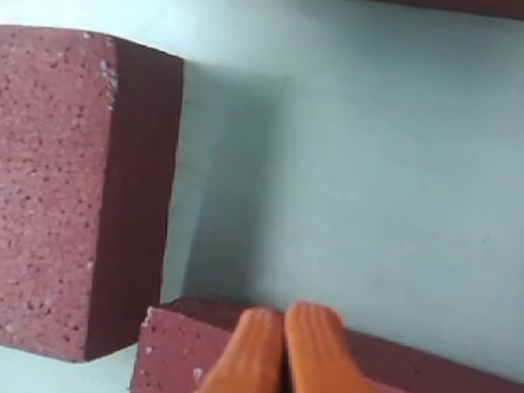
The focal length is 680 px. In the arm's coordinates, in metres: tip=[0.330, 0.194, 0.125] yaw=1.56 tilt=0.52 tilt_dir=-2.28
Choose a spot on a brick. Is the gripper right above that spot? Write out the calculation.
Brick: at (11, 149)
Going straight down, the gripper lands at: (435, 255)
Error right in the picture ≈ -0.146 m
Error up in the picture ≈ 0.035 m
Picture right, in the arm's axes = (cos(yaw), sin(yaw)) = (cos(1.56), sin(1.56)) = (0.011, 1.000)
Picture up, in the arm's axes = (-sin(yaw), cos(yaw)) = (-1.000, 0.011)
Move = error right × picture right + error up × picture up = -0.146 × (0.011, 1.000) + 0.035 × (-1.000, 0.011) = (-0.037, -0.146) m
Target = tip + move = (0.330, 0.194) + (-0.037, -0.146) = (0.293, 0.048) m
Length of the move = √((-0.037)² + (-0.146)²) = 0.151 m
Lined up (within 0.02 m)? 0.151 ≥ 0.02, so no
